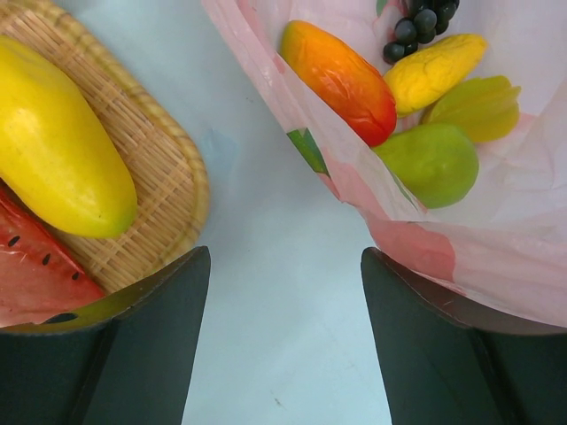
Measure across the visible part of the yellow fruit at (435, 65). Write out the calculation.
Physical size ≈ 4.1 cm
Edges: (426, 47), (447, 90)
Size in pixels = √((447 - 426)² + (90 - 47)²) = 48 px
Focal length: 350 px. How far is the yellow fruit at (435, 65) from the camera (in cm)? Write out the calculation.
Depth = focal length · physical size / size in pixels = 350 · 4.1 / 48 = 29.9 cm
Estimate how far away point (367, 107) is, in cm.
25.5
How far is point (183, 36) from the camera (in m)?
0.251
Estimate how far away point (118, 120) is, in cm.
21.6
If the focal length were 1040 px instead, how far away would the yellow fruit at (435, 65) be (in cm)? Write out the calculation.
Depth = focal length · physical size / size in pixels = 1040 · 4.1 / 48 = 88.8 cm
